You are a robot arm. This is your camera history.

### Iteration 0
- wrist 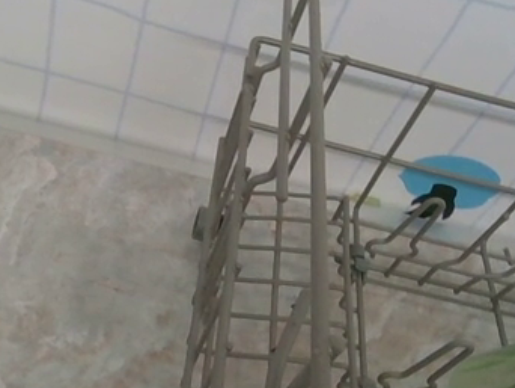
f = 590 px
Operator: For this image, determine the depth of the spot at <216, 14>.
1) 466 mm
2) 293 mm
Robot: 1
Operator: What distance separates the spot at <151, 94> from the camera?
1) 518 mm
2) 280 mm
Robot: 1
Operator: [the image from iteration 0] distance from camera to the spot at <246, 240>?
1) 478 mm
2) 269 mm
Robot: 1

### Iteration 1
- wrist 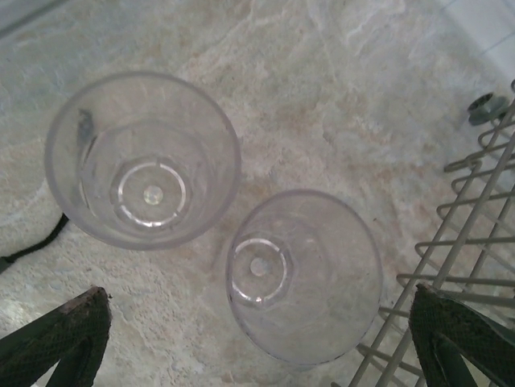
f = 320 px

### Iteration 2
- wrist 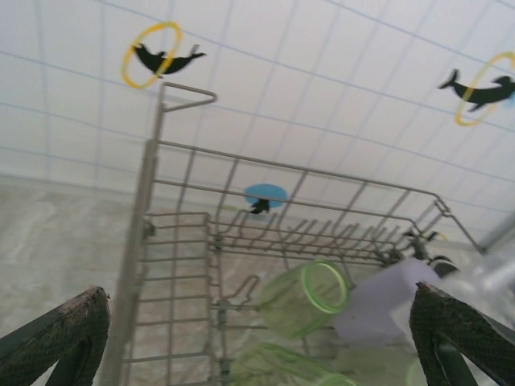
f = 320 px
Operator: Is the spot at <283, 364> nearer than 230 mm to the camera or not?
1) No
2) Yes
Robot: 1

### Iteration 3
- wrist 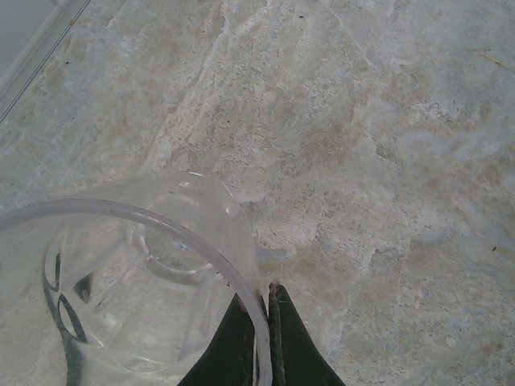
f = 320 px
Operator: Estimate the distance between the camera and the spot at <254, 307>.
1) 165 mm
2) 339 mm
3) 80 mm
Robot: 3
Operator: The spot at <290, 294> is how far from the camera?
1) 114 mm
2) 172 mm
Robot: 2
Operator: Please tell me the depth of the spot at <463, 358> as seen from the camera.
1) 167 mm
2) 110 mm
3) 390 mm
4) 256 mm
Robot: 1
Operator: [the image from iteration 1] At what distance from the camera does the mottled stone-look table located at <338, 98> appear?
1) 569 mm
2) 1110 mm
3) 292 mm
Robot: 3

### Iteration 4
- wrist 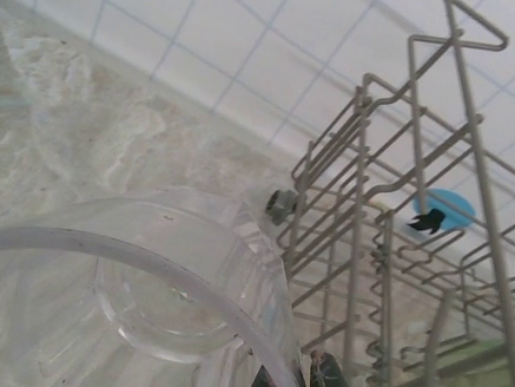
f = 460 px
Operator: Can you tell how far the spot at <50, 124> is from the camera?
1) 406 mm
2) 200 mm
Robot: 1
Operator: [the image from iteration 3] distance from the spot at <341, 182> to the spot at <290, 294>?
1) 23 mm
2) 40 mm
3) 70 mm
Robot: 3
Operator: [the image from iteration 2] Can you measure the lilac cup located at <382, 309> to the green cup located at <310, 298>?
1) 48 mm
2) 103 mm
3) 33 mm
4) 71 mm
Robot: 2

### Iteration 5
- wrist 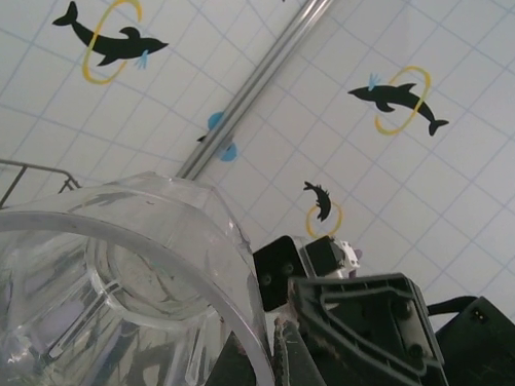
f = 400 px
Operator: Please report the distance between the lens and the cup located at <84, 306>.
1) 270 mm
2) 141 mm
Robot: 2
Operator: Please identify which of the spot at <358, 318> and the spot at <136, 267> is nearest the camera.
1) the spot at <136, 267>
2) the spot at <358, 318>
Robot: 1
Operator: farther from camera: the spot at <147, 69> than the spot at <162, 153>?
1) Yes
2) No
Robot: 2
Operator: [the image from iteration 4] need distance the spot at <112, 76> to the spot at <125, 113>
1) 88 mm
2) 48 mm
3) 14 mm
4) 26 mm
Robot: 2
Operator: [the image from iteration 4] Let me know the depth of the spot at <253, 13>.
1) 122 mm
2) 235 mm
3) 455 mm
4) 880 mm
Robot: 3
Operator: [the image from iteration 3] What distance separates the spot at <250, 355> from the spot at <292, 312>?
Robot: 14 mm
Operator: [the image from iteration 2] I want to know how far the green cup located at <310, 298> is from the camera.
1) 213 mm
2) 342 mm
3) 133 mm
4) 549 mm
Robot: 2
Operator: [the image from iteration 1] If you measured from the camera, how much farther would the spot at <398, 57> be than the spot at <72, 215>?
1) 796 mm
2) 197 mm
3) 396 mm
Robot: 2
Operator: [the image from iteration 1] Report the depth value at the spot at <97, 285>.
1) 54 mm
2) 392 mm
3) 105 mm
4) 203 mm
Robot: 4
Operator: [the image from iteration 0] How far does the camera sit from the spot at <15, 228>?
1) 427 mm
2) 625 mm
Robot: 1
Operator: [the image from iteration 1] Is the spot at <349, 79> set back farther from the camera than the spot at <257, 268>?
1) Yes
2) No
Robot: 1
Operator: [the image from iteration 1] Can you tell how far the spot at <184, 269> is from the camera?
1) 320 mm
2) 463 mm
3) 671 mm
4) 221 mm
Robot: 4
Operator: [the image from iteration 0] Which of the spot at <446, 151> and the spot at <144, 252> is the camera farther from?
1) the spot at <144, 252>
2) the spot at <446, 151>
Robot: 2
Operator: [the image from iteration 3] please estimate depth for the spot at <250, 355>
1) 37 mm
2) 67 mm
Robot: 2
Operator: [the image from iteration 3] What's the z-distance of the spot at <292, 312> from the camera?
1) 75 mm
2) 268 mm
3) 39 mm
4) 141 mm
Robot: 1
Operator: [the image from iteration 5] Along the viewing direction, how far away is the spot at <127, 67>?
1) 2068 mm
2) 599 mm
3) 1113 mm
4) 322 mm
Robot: 2
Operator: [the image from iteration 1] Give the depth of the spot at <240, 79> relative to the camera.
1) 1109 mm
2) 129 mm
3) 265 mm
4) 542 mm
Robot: 3
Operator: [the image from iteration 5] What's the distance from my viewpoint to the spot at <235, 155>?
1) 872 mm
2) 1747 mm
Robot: 1
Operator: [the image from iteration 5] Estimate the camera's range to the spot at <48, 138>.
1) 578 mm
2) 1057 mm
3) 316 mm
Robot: 1
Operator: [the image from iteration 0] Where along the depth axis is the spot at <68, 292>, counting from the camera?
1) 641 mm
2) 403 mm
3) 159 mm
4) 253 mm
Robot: 2
